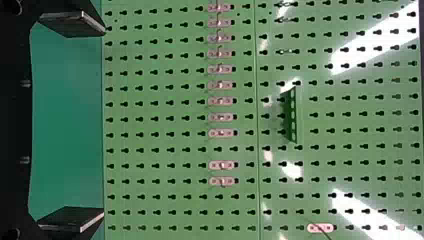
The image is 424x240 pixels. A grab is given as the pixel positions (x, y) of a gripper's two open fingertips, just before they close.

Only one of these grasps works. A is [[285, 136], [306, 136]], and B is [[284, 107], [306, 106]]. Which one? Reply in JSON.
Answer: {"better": "B", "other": "off_balance"}

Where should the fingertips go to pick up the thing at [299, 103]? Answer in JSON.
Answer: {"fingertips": [[286, 114], [305, 115]]}

